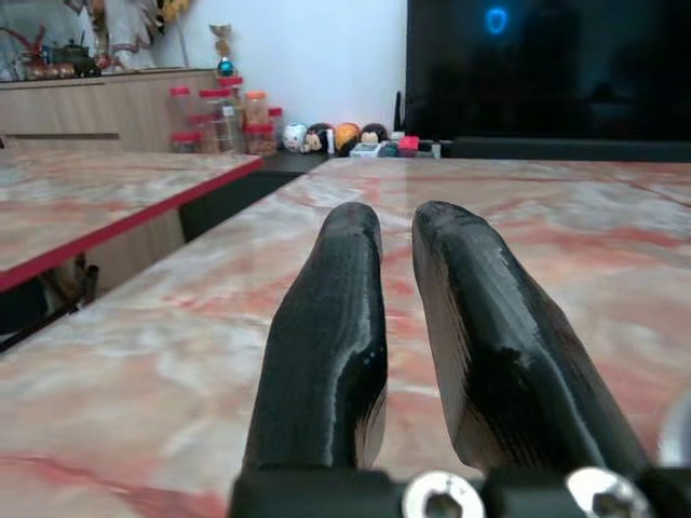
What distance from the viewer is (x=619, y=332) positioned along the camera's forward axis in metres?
0.29

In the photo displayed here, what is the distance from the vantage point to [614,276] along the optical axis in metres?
0.37

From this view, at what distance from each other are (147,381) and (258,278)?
0.15 meters

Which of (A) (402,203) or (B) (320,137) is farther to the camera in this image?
(B) (320,137)

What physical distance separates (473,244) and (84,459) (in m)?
0.24

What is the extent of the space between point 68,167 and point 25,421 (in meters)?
0.84

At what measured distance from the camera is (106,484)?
0.21 m

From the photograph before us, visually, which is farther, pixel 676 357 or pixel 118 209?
pixel 118 209

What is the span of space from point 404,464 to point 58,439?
0.19 metres

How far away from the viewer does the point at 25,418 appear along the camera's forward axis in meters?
0.25

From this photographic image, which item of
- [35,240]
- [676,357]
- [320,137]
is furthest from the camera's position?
[320,137]

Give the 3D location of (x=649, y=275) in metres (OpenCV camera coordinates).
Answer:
(0.256, 0.020, 0.365)

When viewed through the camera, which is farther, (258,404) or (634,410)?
(634,410)

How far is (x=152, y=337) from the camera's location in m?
0.32

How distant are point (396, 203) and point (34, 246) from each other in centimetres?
44.6

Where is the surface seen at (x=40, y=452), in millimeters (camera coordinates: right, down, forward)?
(-160, 106, 230)

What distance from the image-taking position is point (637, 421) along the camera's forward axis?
22.1 cm

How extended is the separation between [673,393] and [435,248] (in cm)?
24.2

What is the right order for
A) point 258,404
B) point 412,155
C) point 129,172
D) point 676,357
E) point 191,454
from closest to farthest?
point 258,404, point 191,454, point 676,357, point 129,172, point 412,155

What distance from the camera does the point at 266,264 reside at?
0.43m

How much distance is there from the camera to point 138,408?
0.26m

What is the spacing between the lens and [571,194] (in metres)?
0.58

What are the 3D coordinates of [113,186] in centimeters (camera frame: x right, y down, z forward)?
(-40.3, -11.5, 76.2)
